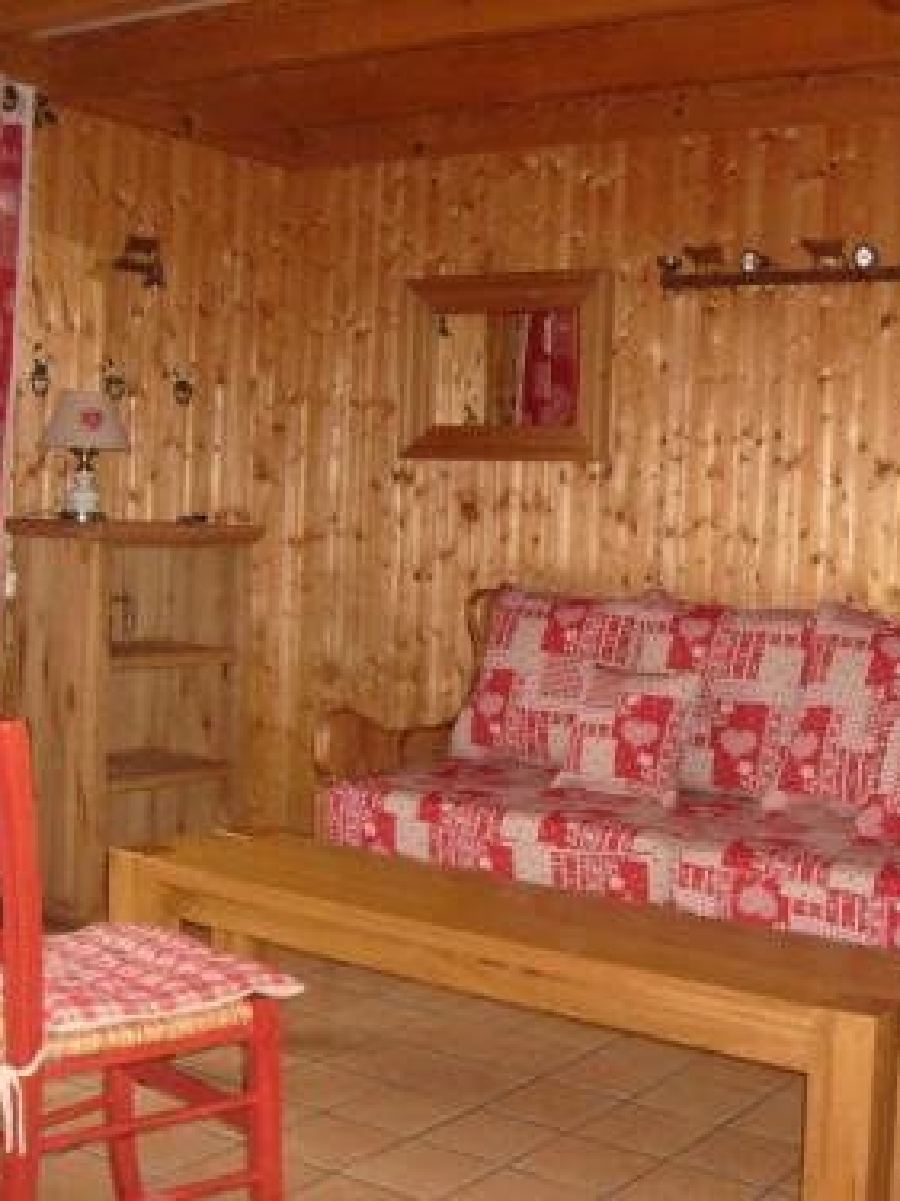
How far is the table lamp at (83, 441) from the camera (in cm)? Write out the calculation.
Opposite edges: (66, 390), (97, 518)
Physical span ≈ 35.3 cm
Span in the image = sqrt((97 - 66)^2 + (518 - 390)^2) = 132 px
Focal length ≈ 1590 px
Distance = focal length * physical span / span in the image = 1590 * 35.3 / 132 = 425.2 cm
